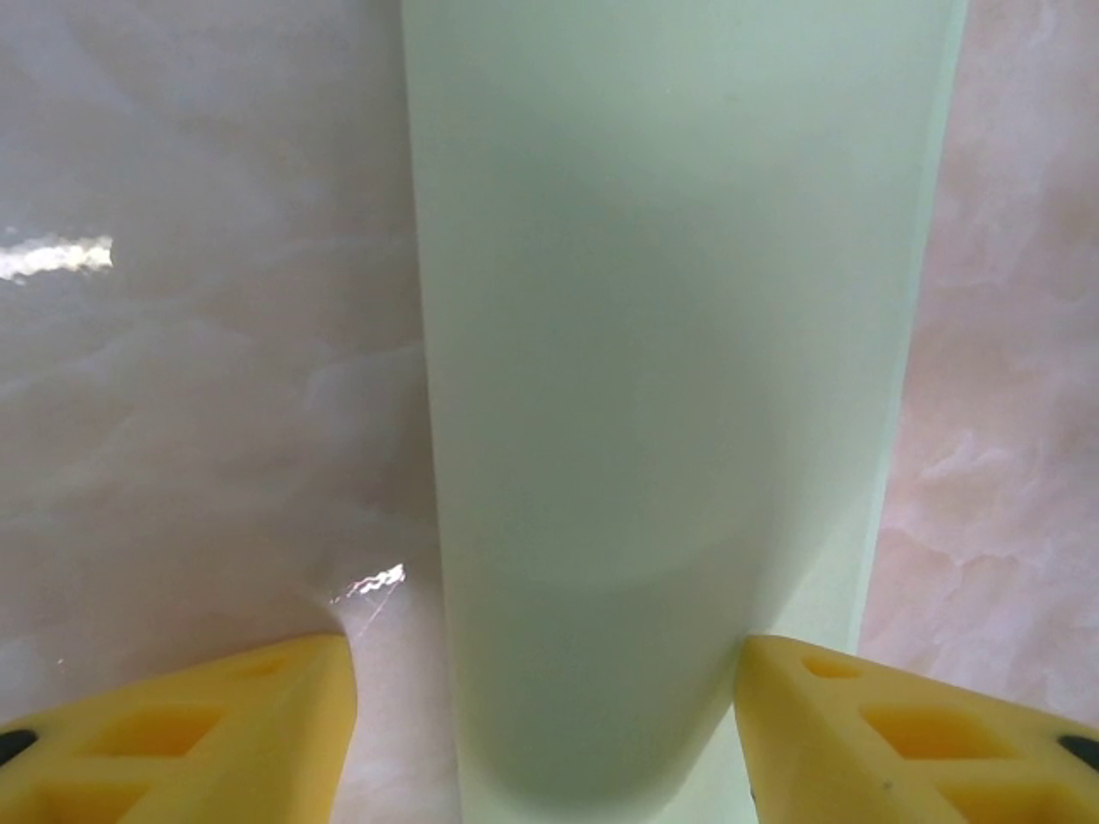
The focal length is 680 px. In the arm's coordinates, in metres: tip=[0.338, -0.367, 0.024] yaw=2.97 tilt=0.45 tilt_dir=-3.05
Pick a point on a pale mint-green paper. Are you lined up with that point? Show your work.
Pale mint-green paper: at (673, 193)
Where the gripper would land: (524, 636)
Offset right in the image ≈ 0.021 m
Offset up in the image ≈ 0.061 m
Image right, in the arm's axes = (cos(yaw), sin(yaw)) = (cos(2.97), sin(2.97)) = (-0.985, 0.171)
Image up, in the arm's axes = (-sin(yaw), cos(yaw)) = (-0.171, -0.985)
Move = offset right × image right + offset up × image up = 0.021 × (-0.985, 0.171) + 0.061 × (-0.171, -0.985) = (-0.031, -0.056) m
Target = tip + move = (0.338, -0.367) + (-0.031, -0.056) = (0.307, -0.423) m
Length of the move = √((-0.031)² + (-0.056)²) = 0.064 m
Lined up (within 0.02 m)? 0.064 ≥ 0.02, so no
